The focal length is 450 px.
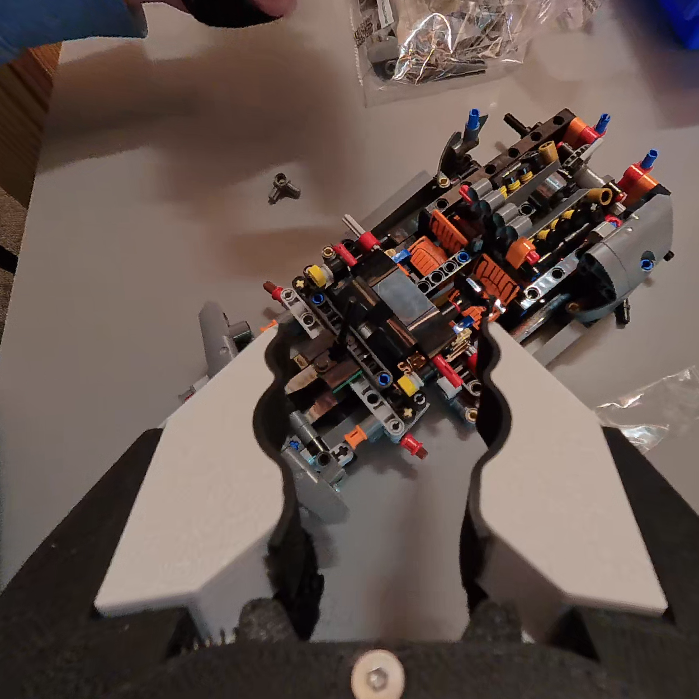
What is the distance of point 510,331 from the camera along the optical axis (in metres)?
0.215

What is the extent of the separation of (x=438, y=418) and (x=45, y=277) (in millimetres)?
230

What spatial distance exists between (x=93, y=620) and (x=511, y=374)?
8.9 cm

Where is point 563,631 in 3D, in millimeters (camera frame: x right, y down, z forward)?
(31, 40, 60)

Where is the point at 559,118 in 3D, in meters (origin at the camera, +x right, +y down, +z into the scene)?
(0.113, -0.121, 0.235)

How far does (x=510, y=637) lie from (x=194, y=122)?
319 mm

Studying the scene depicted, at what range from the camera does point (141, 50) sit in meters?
0.320

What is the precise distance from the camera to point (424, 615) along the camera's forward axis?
0.615 ft

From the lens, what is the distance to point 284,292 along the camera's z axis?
0.217 metres

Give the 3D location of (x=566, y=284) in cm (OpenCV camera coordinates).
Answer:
(11.0, -3.2, 21.8)

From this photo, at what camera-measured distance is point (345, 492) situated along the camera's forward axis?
0.209m

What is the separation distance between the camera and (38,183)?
29.1cm

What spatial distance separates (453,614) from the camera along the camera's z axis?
0.611ft

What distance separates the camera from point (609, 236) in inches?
7.36

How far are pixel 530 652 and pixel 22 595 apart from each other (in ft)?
0.218

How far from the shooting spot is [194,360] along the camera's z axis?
0.241 meters
